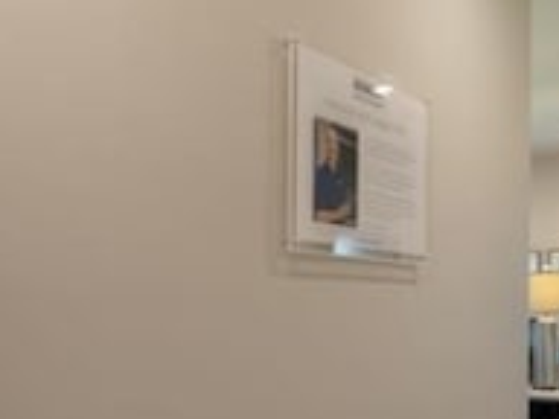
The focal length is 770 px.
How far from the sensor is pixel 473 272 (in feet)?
10.8

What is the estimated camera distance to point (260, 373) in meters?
2.03

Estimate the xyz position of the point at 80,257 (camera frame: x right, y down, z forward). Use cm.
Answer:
(-41, 10, 153)

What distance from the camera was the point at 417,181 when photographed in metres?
2.80

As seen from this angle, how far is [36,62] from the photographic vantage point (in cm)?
148

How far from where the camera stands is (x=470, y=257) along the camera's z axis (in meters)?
3.28

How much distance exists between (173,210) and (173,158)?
121 mm

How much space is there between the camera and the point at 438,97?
307 cm

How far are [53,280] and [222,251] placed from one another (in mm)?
555

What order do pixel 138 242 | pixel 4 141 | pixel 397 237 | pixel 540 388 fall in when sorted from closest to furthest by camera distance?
pixel 4 141, pixel 138 242, pixel 397 237, pixel 540 388

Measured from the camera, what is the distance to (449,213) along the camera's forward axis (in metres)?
3.12

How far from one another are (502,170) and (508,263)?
400mm

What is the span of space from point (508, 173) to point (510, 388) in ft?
3.07

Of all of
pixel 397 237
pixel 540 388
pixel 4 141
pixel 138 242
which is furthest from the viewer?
pixel 540 388

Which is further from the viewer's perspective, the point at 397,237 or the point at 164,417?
the point at 397,237

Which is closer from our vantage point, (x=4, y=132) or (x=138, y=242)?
(x=4, y=132)

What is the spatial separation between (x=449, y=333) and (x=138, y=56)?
183 centimetres

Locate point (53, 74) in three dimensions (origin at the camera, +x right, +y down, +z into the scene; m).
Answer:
(-0.45, -0.27, 1.51)

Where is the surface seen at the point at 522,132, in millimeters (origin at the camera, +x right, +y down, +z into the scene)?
(1023, -313, 3817)

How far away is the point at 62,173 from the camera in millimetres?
1508

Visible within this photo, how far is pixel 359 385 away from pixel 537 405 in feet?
12.7

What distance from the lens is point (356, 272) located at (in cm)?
249

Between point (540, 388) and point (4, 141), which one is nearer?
point (4, 141)
